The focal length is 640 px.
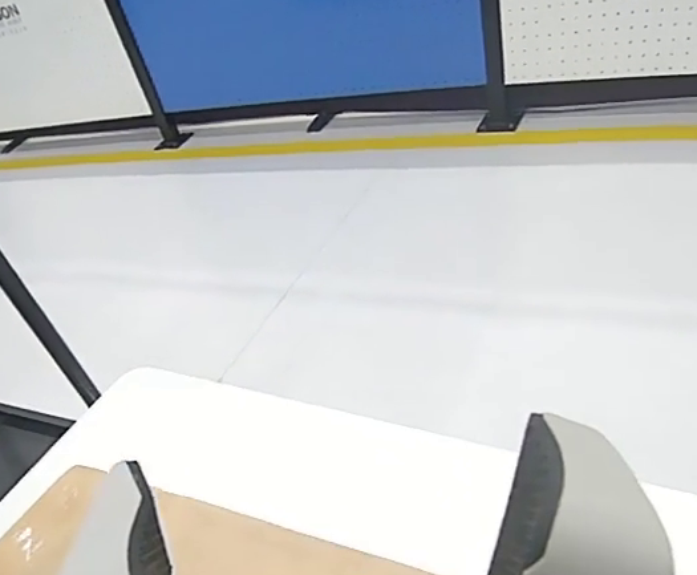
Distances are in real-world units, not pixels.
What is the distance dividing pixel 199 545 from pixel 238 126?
2.740 metres

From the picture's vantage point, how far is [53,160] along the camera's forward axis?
3.142 meters

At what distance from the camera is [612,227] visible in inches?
68.35

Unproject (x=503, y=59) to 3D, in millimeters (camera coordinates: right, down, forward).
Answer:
(491, -721, 2265)

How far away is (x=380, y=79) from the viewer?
8.043 ft

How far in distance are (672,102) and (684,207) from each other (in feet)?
2.035

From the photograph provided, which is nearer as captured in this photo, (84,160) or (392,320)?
(392,320)

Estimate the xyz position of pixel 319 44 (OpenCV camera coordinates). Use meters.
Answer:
(-0.119, -0.827, 2.466)

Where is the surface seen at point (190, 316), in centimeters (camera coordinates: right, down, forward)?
(-45.9, 9.8, 183.7)

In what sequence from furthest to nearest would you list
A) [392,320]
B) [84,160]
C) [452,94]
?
[84,160], [452,94], [392,320]

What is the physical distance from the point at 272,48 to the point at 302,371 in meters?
1.452

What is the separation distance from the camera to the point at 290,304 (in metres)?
1.776

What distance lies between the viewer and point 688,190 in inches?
70.78

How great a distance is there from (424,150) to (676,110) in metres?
0.818

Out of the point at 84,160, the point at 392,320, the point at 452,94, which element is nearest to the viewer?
the point at 392,320

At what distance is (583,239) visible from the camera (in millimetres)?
1720

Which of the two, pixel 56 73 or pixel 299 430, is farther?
pixel 56 73

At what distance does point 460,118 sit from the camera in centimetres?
248.8

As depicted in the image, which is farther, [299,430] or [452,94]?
[452,94]

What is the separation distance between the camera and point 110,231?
7.808 feet

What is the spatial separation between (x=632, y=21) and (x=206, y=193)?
148.8 cm

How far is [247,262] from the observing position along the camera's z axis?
2.005m

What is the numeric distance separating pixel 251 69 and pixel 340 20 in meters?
0.416
